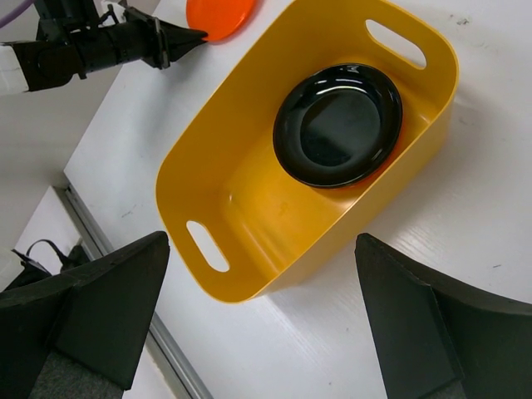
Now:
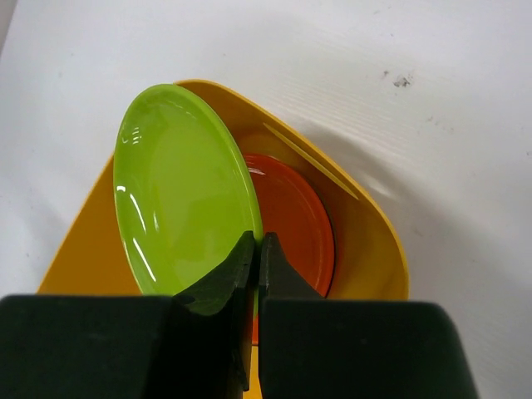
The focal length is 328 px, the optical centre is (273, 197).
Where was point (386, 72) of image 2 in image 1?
[451, 15]
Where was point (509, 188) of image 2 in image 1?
out of view
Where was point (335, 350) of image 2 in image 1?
on the gripper
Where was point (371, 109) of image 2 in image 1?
hidden
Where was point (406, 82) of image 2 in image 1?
[466, 21]
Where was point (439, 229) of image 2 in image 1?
[479, 118]
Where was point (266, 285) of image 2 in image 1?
on the gripper
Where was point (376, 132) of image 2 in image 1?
hidden
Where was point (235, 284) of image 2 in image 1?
on the gripper
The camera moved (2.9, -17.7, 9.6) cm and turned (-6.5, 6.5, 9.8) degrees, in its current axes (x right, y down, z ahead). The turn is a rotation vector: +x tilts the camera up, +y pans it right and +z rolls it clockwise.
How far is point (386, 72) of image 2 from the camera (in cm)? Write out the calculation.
Same point in image 1: (451, 15)
Lens distortion: small
Corrected for the turn = (451, 15) rotated by (6.5, -6.5, -9.8) degrees = (380, -52)
Parallax in y = -52 - 72 = -124 px
Pixels from centre = -52 - 197 = -249 px
Depth = (focal length * move down - pixels from centre * move ahead) / parallax = (328 * (-17.7) - (-249) * 9.6) / (-124) = (-5805.6 - (-2390.4)) / (-124) = -3415.2 / (-124) = 27.5 cm
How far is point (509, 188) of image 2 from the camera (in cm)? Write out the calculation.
Same point in image 1: out of view, so can't triangulate
Estimated depth ~ 22.9 cm
